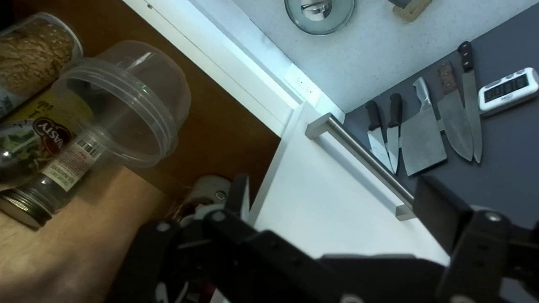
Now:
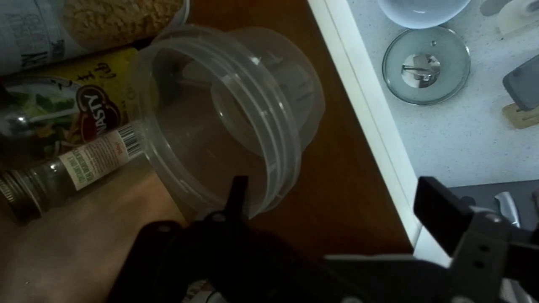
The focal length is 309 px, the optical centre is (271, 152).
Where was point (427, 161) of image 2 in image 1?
[357, 77]
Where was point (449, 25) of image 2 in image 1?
out of view
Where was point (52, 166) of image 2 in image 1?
[43, 182]
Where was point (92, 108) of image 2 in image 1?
[47, 132]
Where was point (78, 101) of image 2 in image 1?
[36, 130]
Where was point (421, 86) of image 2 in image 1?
[325, 16]
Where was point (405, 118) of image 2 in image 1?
[325, 49]
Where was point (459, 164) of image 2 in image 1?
[382, 69]
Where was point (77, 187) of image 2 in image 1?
[66, 189]
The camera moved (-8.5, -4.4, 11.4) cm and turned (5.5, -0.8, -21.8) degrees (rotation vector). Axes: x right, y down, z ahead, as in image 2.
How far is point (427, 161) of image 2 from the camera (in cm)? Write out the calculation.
Same point in image 1: (357, 77)
Lens distortion: small
Corrected for the turn = (357, 77) rotated by (-5.5, 0.8, 21.8) degrees = (376, 144)
Disparity in x = 376 - 427 = -51 px
Pixels from centre = 376 - 271 = 105 px
Depth = (focal length * move right - pixels from centre * move ahead) / disparity = (309 * (-8.5) - 105 * 11.4) / (-51) = (-2626.5 - 1197) / (-51) = -3823.5 / (-51) = 75.0 cm
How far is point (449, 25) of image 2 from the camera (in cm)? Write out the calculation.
Same point in image 1: out of view, so can't triangulate
Depth ~ 60.1 cm
